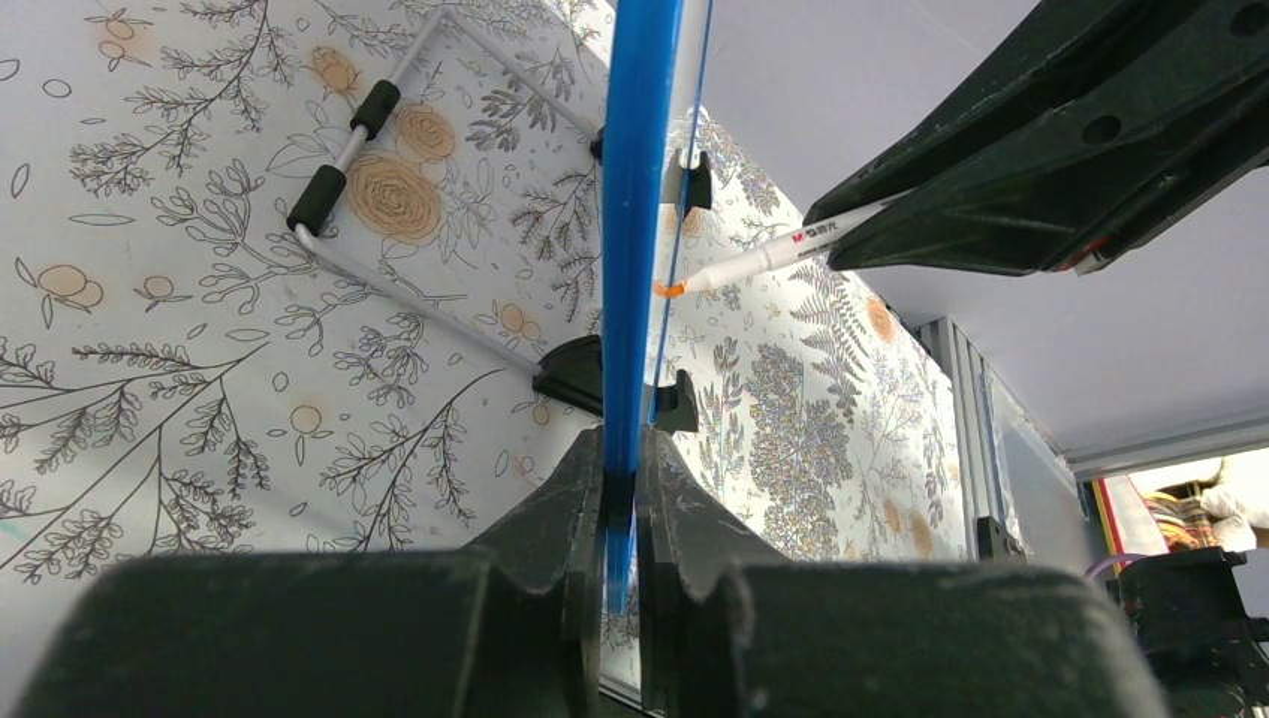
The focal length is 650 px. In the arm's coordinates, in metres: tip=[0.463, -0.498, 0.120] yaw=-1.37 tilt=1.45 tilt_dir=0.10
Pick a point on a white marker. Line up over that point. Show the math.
White marker: pixel (808, 240)
Spot straight below the gripper: (437, 536)
Gap right in the image: about 0.055 m
Gap up in the image: about 0.081 m
Image right, in the arm's axes = (cos(yaw), sin(yaw)) = (cos(-1.37), sin(-1.37)) = (0.199, -0.980)
Image up, in the arm's axes = (-sin(yaw), cos(yaw)) = (0.980, 0.199)
Move = gap right * image right + gap up * image up = 0.055 * (0.199, -0.980) + 0.081 * (0.980, 0.199) = (0.090, -0.038) m
Target = tip + move = (0.463, -0.498) + (0.090, -0.038) = (0.553, -0.536) m
Distance to move = sqrt(0.090^2 + (-0.038)^2) = 0.098 m
Already lined up (within 0.02 m)? 0.098 >= 0.02, so no
